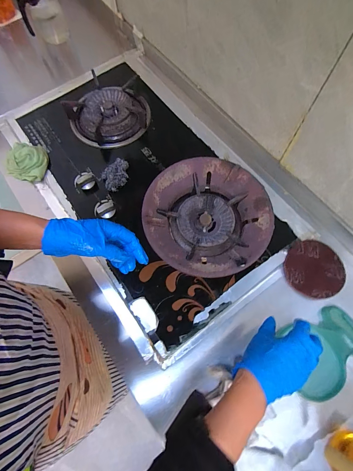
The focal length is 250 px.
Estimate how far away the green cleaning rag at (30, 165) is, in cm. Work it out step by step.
Endpoints: (5, 162), (49, 162)
Real size ≈ 10.4 cm
Apparent size = 49 − 5 = 44 px
Distance = focal length × real size ÷ apparent size = 250 × 10.4 ÷ 44 = 59.1 cm
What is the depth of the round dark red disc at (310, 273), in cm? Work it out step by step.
Endpoints: (282, 269), (344, 269)
Real size ≈ 12.8 cm
Apparent size = 344 − 282 = 62 px
Distance = focal length × real size ÷ apparent size = 250 × 12.8 ÷ 62 = 51.6 cm
